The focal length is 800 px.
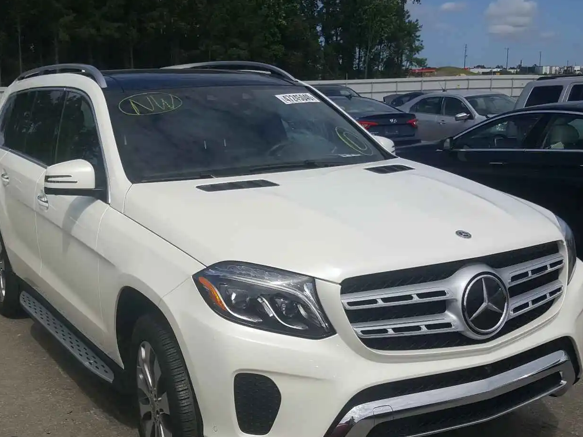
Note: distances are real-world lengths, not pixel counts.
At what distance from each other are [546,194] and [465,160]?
1188mm

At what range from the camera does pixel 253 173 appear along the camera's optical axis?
14.0 feet

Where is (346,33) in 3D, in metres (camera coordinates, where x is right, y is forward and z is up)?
(4.94, 73.78, 16.84)

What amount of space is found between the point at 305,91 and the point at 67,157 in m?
1.59

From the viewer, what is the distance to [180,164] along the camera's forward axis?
4.22m

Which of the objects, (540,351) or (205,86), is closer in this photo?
(540,351)

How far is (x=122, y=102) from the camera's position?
14.6ft

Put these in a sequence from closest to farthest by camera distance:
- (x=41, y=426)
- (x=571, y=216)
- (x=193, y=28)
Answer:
(x=41, y=426) → (x=571, y=216) → (x=193, y=28)

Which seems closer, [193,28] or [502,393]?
[502,393]

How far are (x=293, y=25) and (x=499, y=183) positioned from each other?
55943mm

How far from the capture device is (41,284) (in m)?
5.07

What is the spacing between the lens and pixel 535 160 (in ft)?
26.9

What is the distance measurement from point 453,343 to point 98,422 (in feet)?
7.19

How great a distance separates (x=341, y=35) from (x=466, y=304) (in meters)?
73.3

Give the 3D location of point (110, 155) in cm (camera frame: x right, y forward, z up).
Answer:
(-94, 413, 33)

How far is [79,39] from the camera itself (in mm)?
52672

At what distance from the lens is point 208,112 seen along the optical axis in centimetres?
461

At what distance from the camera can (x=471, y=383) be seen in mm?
3128

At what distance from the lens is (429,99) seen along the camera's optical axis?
18.0m

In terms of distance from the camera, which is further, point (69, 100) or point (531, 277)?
point (69, 100)

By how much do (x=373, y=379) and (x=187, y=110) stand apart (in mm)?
2193

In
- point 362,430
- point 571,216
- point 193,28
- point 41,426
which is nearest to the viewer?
point 362,430

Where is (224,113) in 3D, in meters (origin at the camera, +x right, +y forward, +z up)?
(-0.39, 4.65, 0.60)
